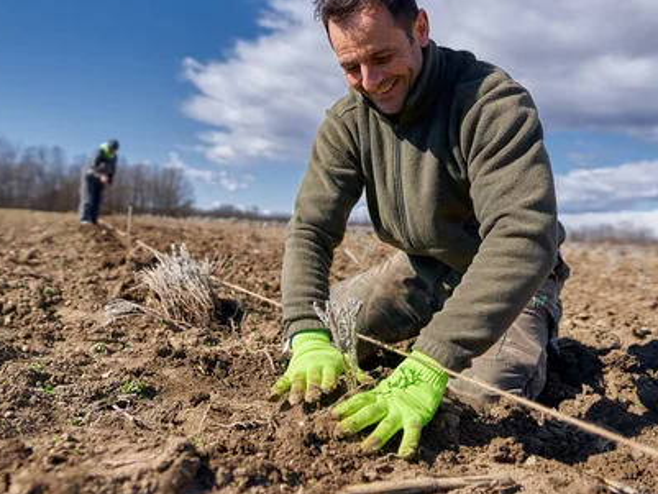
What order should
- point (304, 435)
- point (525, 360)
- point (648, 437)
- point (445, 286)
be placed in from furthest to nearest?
point (445, 286) → point (525, 360) → point (648, 437) → point (304, 435)

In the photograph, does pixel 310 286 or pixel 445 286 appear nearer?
pixel 310 286

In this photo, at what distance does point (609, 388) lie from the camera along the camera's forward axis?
2.76 meters

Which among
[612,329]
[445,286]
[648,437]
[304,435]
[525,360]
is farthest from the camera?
[612,329]

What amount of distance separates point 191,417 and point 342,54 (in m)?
1.48

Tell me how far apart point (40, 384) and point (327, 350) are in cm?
113

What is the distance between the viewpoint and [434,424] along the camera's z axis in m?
2.07

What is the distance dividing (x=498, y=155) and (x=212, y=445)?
4.60 feet

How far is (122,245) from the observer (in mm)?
6842

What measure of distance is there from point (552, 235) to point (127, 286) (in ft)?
9.17

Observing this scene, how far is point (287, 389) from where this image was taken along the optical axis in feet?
7.52

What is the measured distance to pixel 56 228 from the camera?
33.8ft

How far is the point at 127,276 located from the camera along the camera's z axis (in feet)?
13.9

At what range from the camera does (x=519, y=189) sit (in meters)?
2.13

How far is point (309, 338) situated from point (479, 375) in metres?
0.76

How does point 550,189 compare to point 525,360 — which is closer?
point 550,189

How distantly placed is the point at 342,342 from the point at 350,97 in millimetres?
1139

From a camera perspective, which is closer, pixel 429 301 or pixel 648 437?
pixel 648 437

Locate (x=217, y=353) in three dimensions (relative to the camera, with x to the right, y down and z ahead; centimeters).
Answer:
(-51, 49, 272)

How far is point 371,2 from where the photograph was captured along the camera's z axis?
2.21 metres

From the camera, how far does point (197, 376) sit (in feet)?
8.27

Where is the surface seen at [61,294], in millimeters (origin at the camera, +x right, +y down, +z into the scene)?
(-1731, 307, 3820)

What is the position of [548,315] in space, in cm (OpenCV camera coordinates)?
(108, 34, 299)
